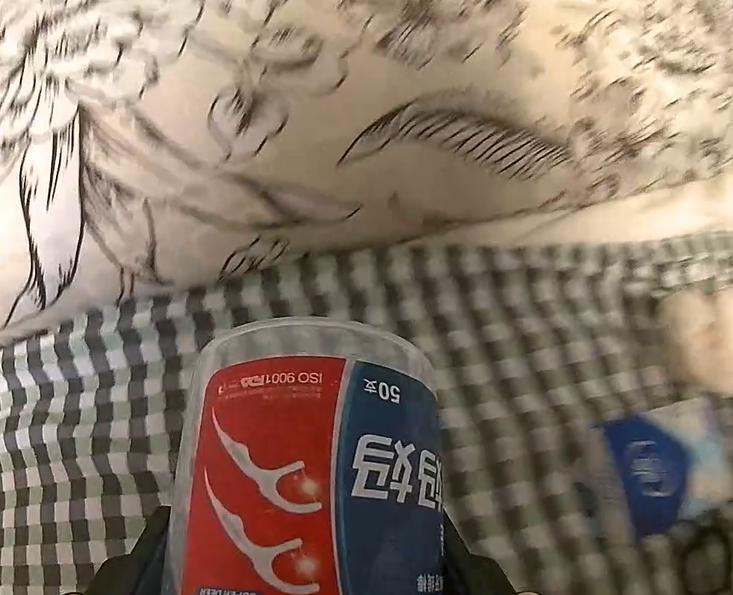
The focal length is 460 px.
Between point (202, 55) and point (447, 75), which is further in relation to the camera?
point (447, 75)

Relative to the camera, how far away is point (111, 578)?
66 millimetres

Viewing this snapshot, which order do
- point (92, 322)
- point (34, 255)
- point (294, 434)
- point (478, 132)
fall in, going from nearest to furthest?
point (294, 434)
point (34, 255)
point (92, 322)
point (478, 132)

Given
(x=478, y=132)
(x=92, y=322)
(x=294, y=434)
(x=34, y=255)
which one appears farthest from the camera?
(x=478, y=132)

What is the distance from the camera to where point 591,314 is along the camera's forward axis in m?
0.228

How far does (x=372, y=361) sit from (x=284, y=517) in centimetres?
3.8

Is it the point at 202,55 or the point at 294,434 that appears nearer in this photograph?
the point at 294,434

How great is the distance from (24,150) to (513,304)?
0.840 ft

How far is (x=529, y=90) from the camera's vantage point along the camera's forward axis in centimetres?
23.5

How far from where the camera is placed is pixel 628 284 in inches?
9.49

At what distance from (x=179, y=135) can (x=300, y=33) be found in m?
0.077

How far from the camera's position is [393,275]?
237 mm

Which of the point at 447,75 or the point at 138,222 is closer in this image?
the point at 138,222

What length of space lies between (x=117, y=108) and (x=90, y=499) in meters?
0.181

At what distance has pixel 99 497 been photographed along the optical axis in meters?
0.162

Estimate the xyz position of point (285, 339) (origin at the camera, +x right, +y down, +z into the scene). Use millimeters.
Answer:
(-17, 9, 97)

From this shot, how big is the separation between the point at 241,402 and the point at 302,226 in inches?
5.61

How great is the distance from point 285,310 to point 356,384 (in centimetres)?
13.6

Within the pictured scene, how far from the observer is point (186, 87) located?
18.6cm

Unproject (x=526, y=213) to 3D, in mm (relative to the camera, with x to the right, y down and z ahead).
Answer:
(97, -54, 267)

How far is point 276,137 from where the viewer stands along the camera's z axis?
0.649 ft

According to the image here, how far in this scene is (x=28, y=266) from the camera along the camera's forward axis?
17.5 cm

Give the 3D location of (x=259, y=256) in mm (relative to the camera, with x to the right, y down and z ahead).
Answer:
(-51, -21, 220)
